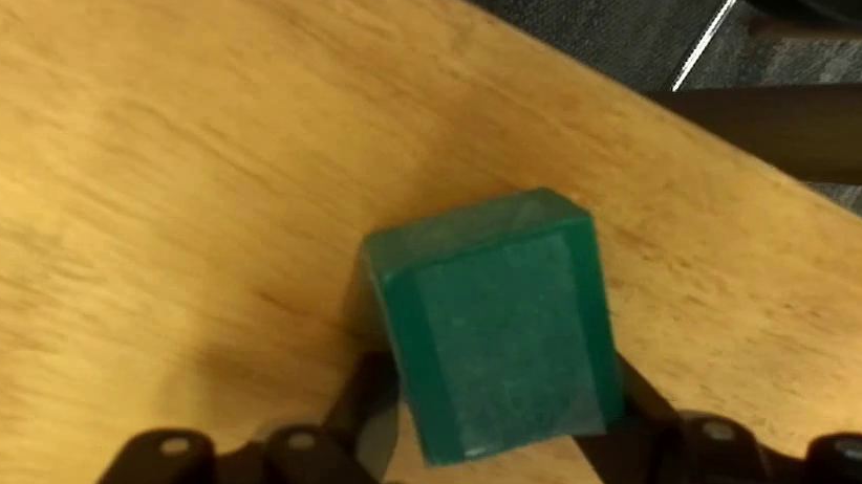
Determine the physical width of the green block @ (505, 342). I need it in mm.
39 millimetres
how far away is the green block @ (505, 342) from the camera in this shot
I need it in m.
0.14 metres
